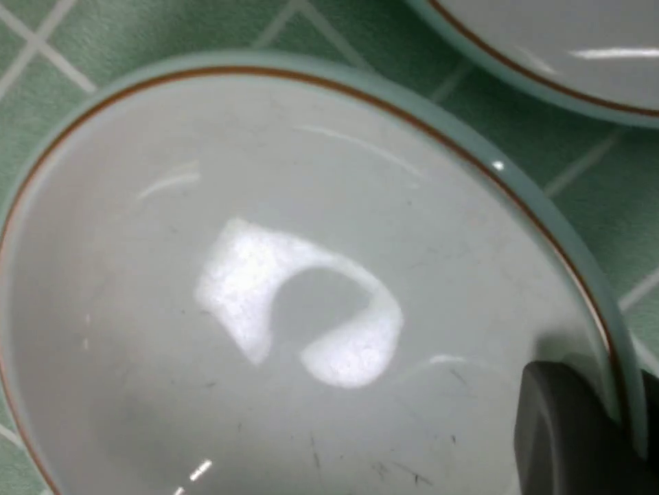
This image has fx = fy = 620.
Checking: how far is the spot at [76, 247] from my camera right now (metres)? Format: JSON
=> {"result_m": 0.134}
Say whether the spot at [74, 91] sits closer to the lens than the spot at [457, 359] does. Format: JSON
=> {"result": false}
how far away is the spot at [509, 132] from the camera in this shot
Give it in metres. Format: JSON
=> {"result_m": 0.150}
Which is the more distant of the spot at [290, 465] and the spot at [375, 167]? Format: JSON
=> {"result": "spot at [290, 465]"}
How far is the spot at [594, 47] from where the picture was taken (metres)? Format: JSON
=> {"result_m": 0.129}
